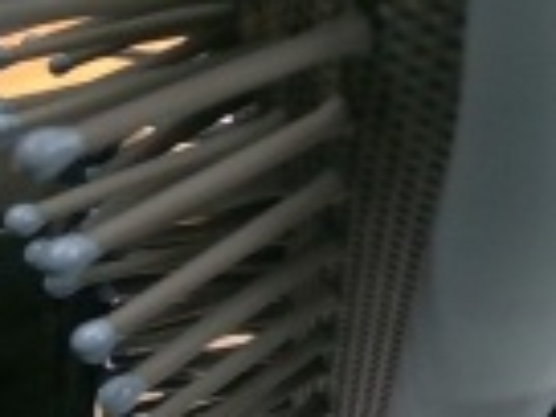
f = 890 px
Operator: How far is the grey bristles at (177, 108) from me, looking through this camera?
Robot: Approx. 6.9 centimeters.
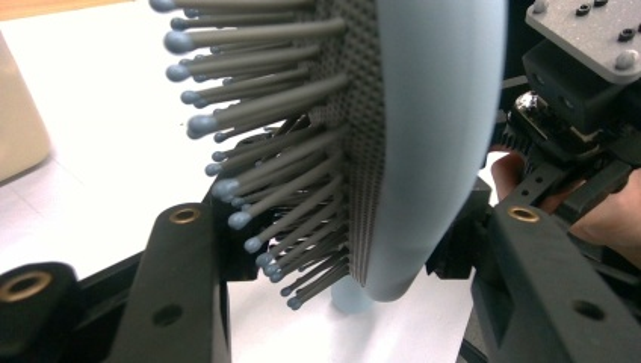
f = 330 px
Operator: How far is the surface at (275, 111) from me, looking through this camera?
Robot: Approx. 6.2 centimeters.
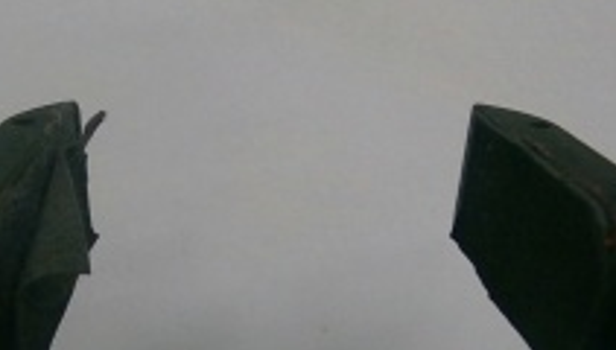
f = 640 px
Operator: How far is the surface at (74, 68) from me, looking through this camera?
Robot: Approx. 20.1 centimeters.
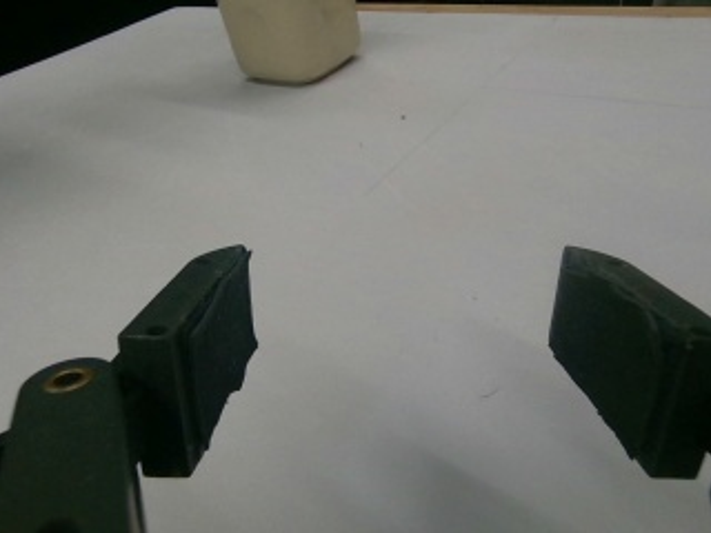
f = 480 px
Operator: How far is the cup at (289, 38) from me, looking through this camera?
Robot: Approx. 32.7 centimeters.
